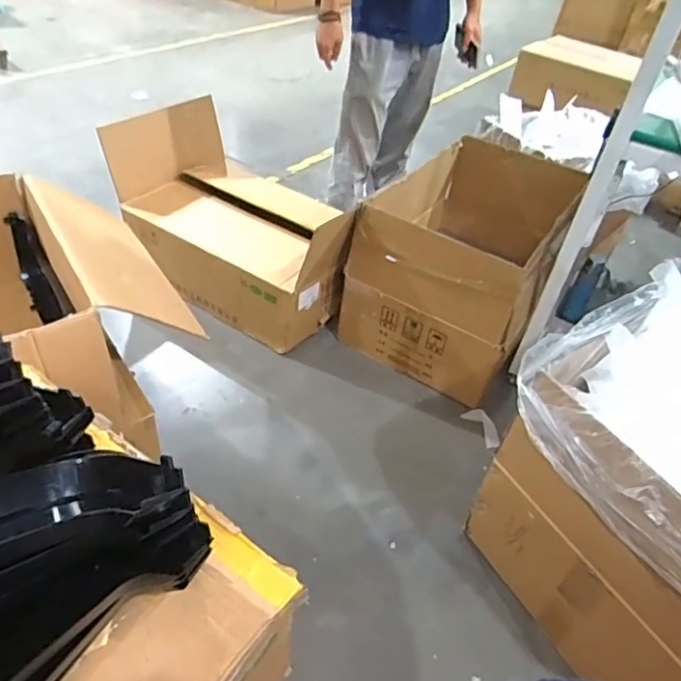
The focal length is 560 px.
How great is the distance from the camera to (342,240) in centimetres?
150.0

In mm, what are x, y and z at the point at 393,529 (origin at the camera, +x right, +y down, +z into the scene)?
(118, 424, 1252)

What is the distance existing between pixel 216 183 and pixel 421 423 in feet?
3.33

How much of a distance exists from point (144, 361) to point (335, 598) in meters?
0.87

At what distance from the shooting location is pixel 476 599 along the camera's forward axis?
1178 millimetres

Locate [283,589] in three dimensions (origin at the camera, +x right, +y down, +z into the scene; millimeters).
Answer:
(-63, 273, 610)

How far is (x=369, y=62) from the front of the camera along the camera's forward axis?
1669 mm

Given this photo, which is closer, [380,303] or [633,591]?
[633,591]

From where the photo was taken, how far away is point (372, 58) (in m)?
1.67

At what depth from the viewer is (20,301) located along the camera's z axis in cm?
125.1

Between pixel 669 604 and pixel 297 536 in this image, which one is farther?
pixel 297 536

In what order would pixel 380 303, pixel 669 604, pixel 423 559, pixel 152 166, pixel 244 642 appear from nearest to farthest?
pixel 244 642
pixel 669 604
pixel 423 559
pixel 380 303
pixel 152 166

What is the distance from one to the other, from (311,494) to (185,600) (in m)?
0.69

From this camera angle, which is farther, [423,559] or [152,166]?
[152,166]

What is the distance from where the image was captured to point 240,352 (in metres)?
1.62

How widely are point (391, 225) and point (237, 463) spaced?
0.71 m

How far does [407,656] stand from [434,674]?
5.6cm

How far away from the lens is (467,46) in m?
1.72

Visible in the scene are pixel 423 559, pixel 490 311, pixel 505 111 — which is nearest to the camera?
pixel 423 559

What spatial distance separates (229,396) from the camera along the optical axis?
4.927ft

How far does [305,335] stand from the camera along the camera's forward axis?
1640 mm

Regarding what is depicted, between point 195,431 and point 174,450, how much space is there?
2.93 inches

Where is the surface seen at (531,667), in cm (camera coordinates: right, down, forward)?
(36.9, 63.3, 108.0)
